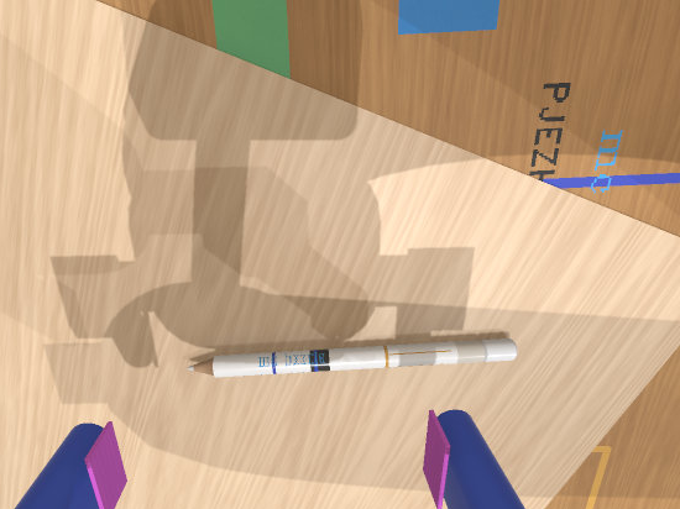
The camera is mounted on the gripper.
Operator: hand lined up w/ the pen to within 20 mm? True or false?
Robot: false
Operator: To center the gripper on pixel (38, 315), go left or right? Reply in plain English.
Robot: Left.
Operator: Please state the horizontal and vertical adjustment that aligns the gripper's axis with pixel (182, 483). Reply in plain English.
Robot: 46 mm left and 65 mm down, then it's aligned.
Operator: how far to pixel (266, 243) from the fingertips
Reply in plain English.
Robot: 66 mm in a straight line.
Operator: From the gripper's perspective, how far above or below its aim is pixel (38, 315)? Reply in plain English.
Robot: 22 mm up relative to the gripper axis.
Operator: Is the pen still farther away than 20 mm along the line the tool tip is pointing? True or false?
Robot: true
